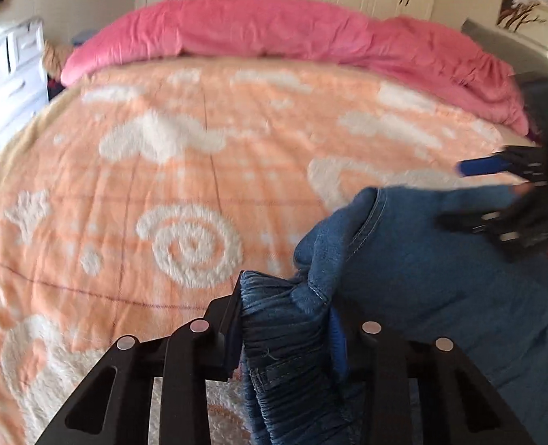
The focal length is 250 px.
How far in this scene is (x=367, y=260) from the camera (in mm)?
137

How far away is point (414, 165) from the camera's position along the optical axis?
24.9 cm

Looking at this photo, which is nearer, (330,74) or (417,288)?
(417,288)

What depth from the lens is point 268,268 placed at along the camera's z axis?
14.6 centimetres

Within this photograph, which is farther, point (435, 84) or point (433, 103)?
point (435, 84)

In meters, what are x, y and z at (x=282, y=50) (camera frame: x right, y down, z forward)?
(0.017, -0.438, 0.524)

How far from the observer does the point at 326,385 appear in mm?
87

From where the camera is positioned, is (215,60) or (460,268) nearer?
(460,268)

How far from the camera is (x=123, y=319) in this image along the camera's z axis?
113 mm

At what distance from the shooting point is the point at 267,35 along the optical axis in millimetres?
488

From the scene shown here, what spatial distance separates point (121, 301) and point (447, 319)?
196 millimetres

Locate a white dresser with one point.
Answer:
[8, 73]

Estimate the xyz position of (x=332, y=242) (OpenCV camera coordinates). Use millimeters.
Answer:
(28, 10, 118)

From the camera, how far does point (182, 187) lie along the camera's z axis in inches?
7.04

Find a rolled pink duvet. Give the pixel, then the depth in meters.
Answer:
[272, 33], 0.486 meters

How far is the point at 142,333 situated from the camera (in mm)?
110

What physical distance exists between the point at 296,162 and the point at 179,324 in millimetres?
160

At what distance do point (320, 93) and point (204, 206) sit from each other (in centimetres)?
29.1

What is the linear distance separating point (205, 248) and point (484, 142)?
1.879 feet
